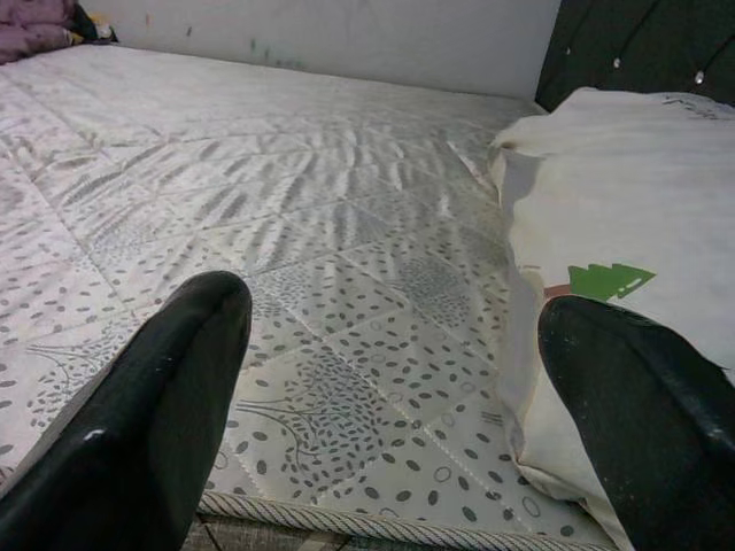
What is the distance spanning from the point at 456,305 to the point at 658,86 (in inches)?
25.41

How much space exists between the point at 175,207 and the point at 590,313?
495 millimetres

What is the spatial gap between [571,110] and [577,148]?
14.2 cm

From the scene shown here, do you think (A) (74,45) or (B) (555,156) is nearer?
(B) (555,156)

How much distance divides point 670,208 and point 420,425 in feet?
0.686

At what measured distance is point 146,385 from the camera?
0.062m

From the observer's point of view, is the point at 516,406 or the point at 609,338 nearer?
the point at 609,338

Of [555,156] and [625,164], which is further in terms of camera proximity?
[555,156]

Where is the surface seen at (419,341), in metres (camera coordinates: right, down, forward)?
(0.039, 0.051, 0.361)

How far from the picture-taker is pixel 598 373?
81 mm

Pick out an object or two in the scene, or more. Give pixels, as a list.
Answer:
- pale wall [346,39]

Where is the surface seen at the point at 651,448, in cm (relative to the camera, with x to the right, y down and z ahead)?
(4.1, 2.5, 6.7)

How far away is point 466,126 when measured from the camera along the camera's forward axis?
1.002 meters

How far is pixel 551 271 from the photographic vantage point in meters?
0.315

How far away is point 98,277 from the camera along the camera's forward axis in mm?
377

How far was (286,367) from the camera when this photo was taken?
1.035 ft

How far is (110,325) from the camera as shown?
0.329 metres

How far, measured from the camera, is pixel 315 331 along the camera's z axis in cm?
35.3
